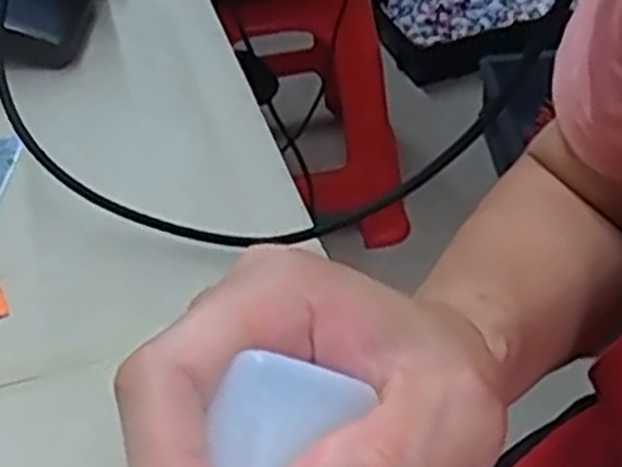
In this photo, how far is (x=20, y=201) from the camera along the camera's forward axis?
485mm

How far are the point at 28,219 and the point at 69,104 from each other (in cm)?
13.3

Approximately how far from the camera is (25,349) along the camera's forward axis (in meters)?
0.40

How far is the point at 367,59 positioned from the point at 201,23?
2.185ft

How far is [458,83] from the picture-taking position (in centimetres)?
176.8

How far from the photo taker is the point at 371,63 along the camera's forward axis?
125.9cm

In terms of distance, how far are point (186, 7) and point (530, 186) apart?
0.32m

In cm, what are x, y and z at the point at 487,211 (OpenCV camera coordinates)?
(7.6, -1.0, 38.8)

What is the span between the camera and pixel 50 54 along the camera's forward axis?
57.7 centimetres

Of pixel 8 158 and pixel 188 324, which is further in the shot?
pixel 8 158

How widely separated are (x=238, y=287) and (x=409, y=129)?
5.291ft

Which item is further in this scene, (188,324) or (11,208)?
(11,208)

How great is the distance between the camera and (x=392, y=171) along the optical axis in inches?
53.98

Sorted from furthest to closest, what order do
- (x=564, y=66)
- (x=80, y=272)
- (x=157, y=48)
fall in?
(x=157, y=48)
(x=80, y=272)
(x=564, y=66)

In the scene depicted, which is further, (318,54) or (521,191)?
(318,54)

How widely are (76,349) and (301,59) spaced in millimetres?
1267

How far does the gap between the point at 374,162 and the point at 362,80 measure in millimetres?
150

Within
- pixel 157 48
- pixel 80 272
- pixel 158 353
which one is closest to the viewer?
pixel 158 353

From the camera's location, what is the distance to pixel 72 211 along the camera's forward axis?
473 millimetres

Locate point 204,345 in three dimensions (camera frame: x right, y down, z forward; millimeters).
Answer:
(-22, 23, 176)

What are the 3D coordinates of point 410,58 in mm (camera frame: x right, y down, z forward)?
(198, -349, 1780)

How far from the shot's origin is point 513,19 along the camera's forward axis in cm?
176.9

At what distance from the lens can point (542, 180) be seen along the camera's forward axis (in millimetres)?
392
